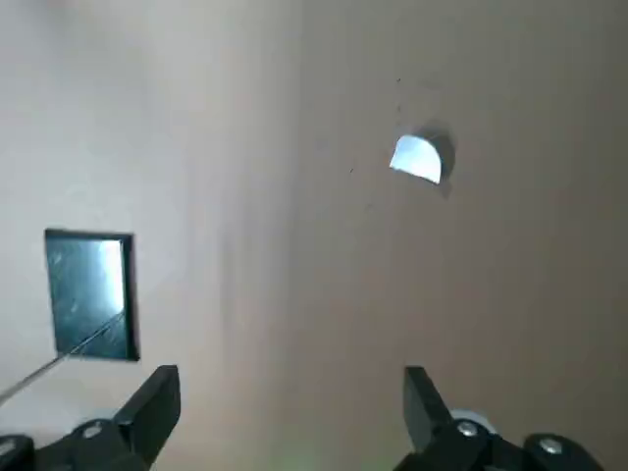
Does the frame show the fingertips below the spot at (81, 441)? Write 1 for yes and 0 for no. 0.
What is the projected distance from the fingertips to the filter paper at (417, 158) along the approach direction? Still 36.4cm.
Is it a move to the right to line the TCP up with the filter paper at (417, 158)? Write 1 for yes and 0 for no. 1
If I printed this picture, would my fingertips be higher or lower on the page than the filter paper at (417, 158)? The fingertips are lower in the picture.
